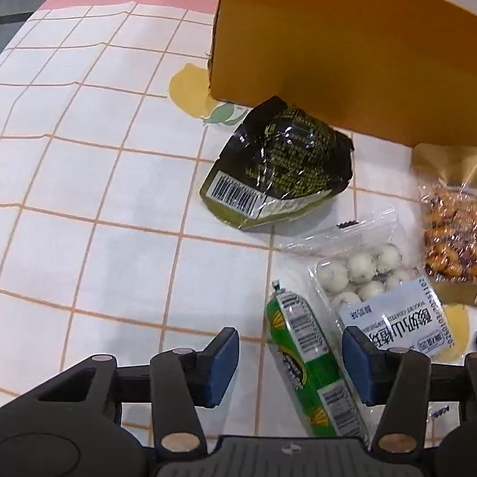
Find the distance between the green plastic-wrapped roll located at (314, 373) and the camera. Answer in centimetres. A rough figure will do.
Approximately 14 cm.

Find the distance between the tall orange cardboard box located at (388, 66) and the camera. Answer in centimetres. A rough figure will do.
Approximately 19 cm.

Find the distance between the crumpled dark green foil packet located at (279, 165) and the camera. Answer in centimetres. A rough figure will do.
Approximately 19 cm.

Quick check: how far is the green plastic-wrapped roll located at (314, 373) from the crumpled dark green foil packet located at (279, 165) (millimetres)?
About 103 mm apart.

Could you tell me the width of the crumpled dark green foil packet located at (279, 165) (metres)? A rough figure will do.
It's about 0.06 m across.

